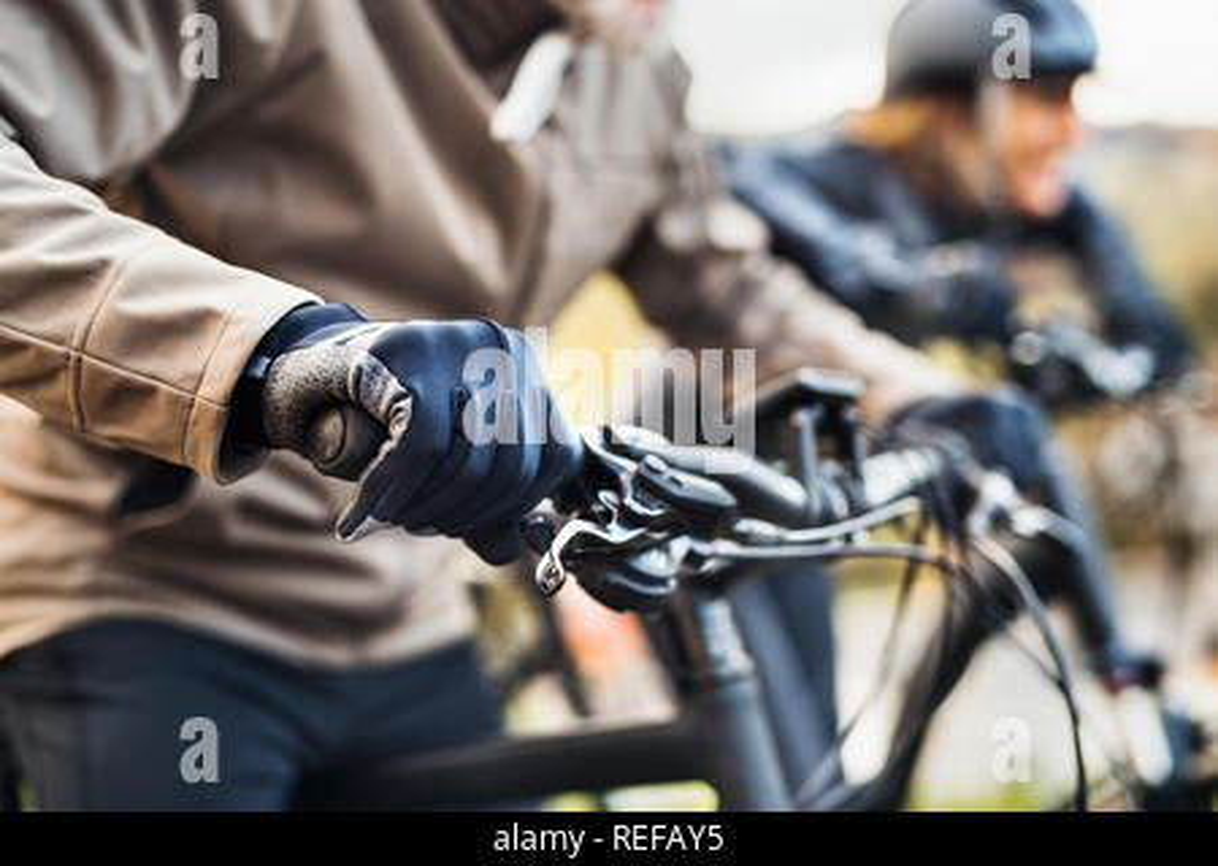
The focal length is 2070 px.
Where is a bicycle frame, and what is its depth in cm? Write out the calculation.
Location: (615, 753)
Edges: (328, 802), (761, 704)
Apparent size = √((761 − 328)² + (802 − 704)²) = 444 px
True size ≈ 28.3 cm
Depth = focal length × true size / apparent size = 2070 × 28.3 / 444 = 131.9 cm
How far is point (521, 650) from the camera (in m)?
2.59
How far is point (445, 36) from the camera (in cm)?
129.9
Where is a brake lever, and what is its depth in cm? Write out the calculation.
Location: (580, 542)
Edges: (534, 575), (645, 526)
Apparent size = √((645 − 534)² + (575 − 526)²) = 121 px
True size ≈ 5.5 cm
Depth = focal length × true size / apparent size = 2070 × 5.5 / 121 = 94.1 cm
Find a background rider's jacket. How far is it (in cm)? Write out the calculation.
Location: (935, 247)
Edges: (734, 188), (1178, 323)
Apparent size = √((1178 − 734)² + (323 − 188)²) = 464 px
True size ≈ 58.3 cm
Depth = focal length × true size / apparent size = 2070 × 58.3 / 464 = 260.1 cm
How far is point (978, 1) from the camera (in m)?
2.19
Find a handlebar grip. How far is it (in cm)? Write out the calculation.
Location: (342, 442)
Edges: (312, 461), (374, 420)
Apparent size = √((374 − 312)² + (461 − 420)²) = 74 px
True size ≈ 3.2 cm
Depth = focal length × true size / apparent size = 2070 × 3.2 / 74 = 89.5 cm
